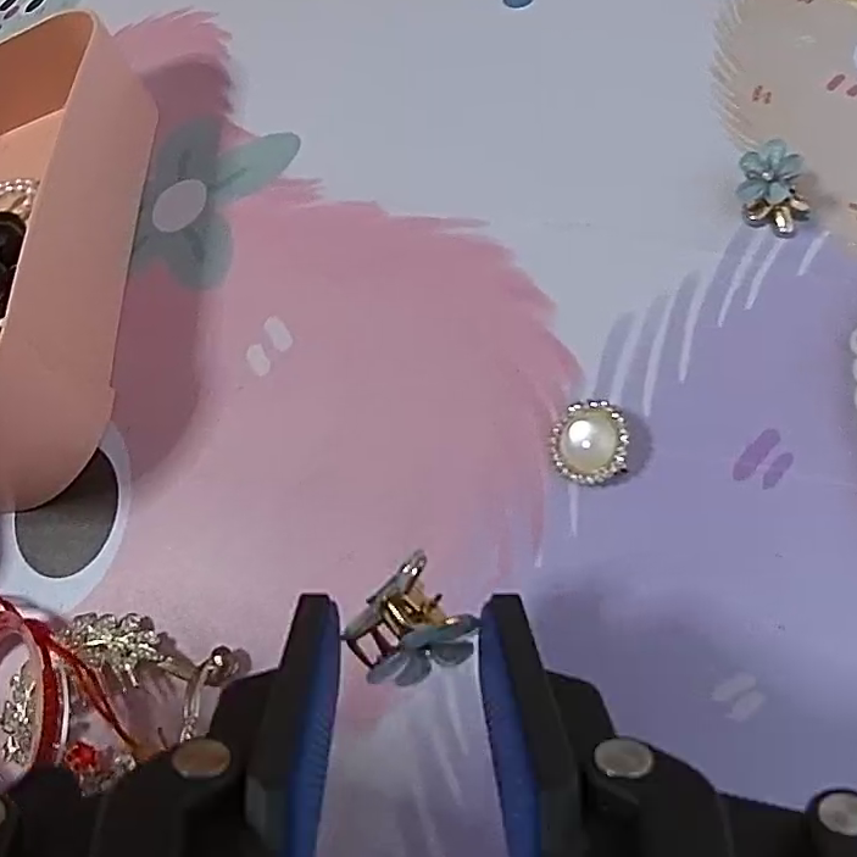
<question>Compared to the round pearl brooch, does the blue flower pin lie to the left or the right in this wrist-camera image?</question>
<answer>right</answer>
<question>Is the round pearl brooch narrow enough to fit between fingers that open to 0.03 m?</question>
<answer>yes</answer>
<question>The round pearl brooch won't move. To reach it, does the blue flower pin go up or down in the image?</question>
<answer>down</answer>
